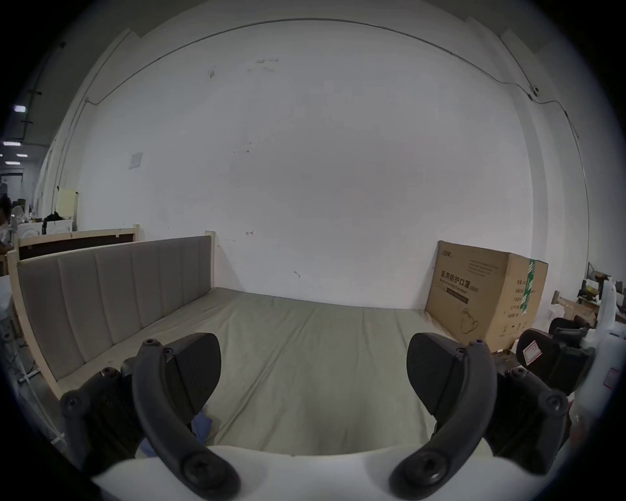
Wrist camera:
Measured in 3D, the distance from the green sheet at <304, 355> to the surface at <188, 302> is 0.72 m.
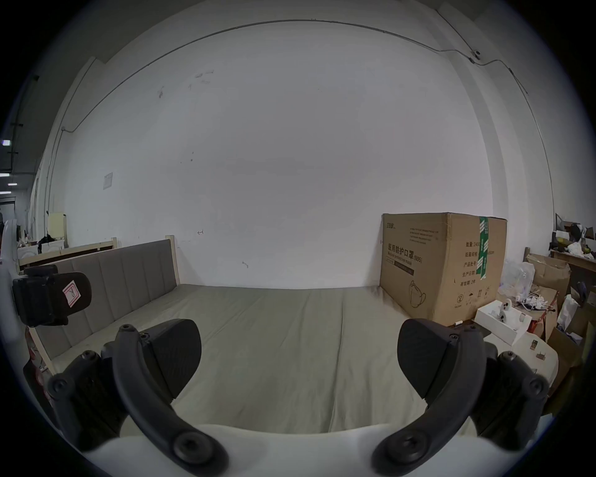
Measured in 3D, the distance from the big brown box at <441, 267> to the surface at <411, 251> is 0.24 m.
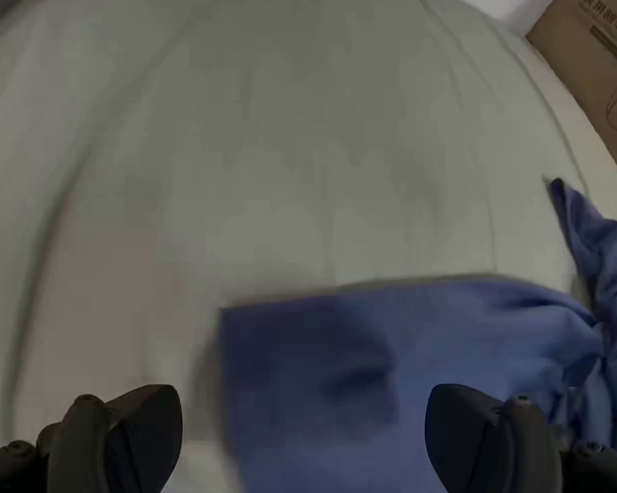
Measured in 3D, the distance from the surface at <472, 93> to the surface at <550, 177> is 0.09 m.
